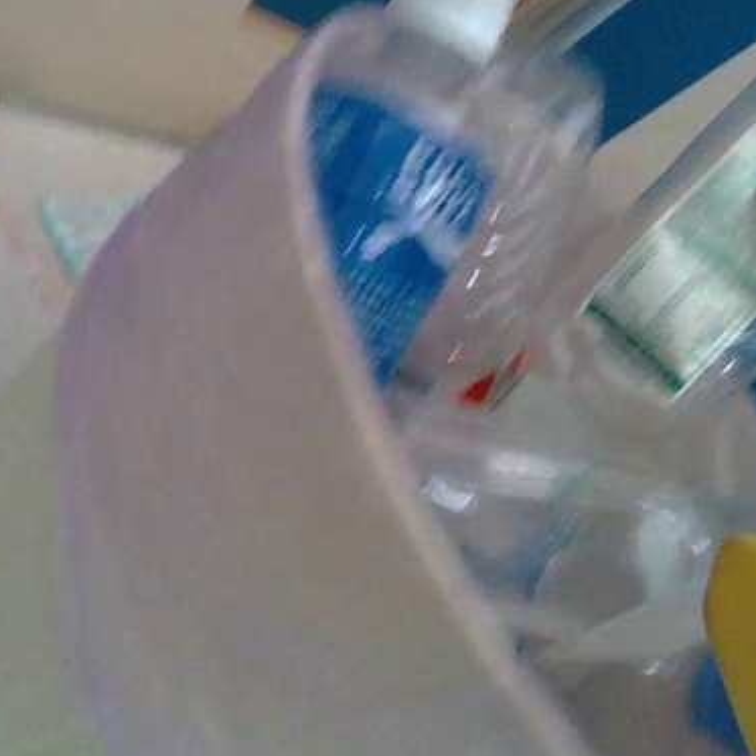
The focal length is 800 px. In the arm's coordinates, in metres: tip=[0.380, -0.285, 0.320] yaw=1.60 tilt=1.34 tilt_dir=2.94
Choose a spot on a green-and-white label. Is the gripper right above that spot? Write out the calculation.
Green-and-white label: at (704, 270)
Where the gripper would land: left of the picture
Gap right in the picture ≈ 0.148 m
Gap up in the picture ≈ 0.143 m
Picture right, in the arm's axes = (cos(yaw), sin(yaw)) = (cos(1.60), sin(1.60)) = (-0.029, 1.000)
Picture up, in the arm's axes = (-sin(yaw), cos(yaw)) = (-1.000, -0.029)
Move = gap right · picture right + gap up · picture up = 0.148 · (-0.029, 1.000) + 0.143 · (-1.000, -0.029) = (-0.147, 0.144) m
New position = tip + move = (0.380, -0.285) + (-0.147, 0.144) = (0.233, -0.141) m
Distance to move = √((-0.147)² + 0.144²) = 0.206 m
Lined up (within 0.02 m)? 0.206 ≥ 0.02, so no
